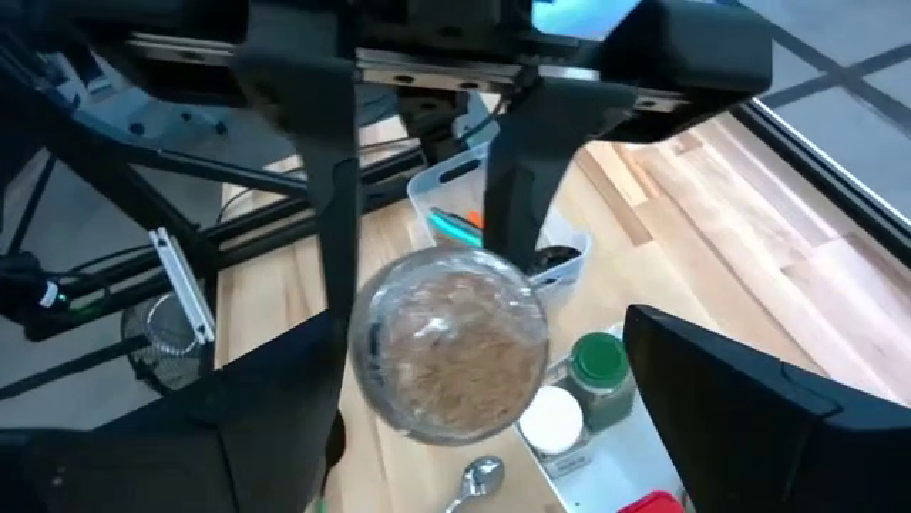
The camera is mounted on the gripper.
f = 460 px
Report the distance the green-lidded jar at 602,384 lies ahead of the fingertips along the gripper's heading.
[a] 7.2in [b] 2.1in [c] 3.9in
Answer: a
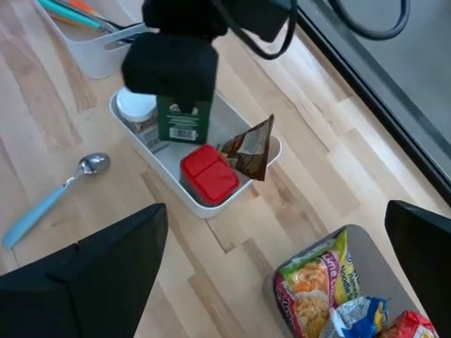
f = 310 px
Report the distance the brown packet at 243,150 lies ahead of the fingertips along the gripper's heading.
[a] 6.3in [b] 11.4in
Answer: b
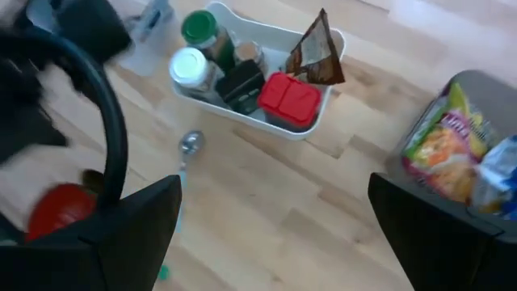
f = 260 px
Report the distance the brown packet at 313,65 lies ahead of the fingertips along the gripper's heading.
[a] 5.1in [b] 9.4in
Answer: b
